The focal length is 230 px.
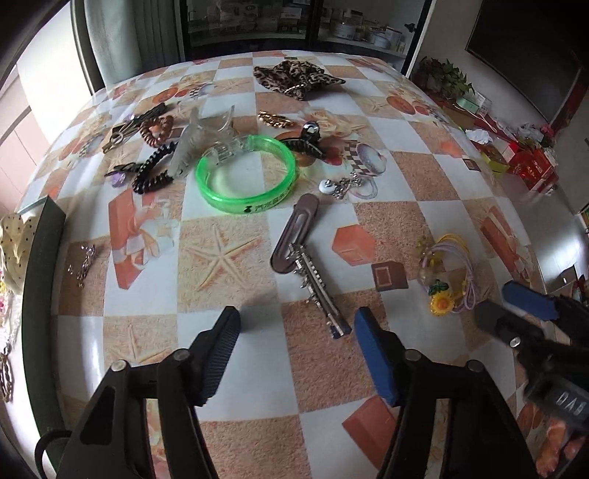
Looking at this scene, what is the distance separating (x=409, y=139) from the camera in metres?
0.215

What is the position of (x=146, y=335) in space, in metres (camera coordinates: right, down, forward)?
(-0.093, 0.051, 0.111)

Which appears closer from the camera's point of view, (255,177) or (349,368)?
(349,368)

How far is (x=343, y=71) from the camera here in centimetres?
29.7

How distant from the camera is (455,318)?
13.1 centimetres

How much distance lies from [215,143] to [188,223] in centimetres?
7.1

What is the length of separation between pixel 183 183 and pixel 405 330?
196 millimetres

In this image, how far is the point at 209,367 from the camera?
0.074 meters

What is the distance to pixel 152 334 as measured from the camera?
0.112 meters

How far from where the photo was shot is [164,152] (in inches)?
6.55

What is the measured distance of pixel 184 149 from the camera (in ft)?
0.489

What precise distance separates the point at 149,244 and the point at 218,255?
55 mm

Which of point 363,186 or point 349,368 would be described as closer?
point 349,368

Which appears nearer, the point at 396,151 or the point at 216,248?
the point at 216,248

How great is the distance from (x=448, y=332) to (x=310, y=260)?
0.112 meters

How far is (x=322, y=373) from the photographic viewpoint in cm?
11.3

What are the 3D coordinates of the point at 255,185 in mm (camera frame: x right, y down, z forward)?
(-32, -50, 166)

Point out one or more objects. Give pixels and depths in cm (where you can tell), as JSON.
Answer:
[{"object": "green bangle", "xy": [247, 177]}, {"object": "dark tray", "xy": [41, 258]}, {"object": "rhinestone hair clip", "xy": [318, 291], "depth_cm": 12.9}, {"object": "leopard scrunchie", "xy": [298, 77], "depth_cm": 21.5}, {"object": "black coil tie", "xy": [155, 170]}, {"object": "brown oval clip", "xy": [295, 232], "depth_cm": 14.6}]
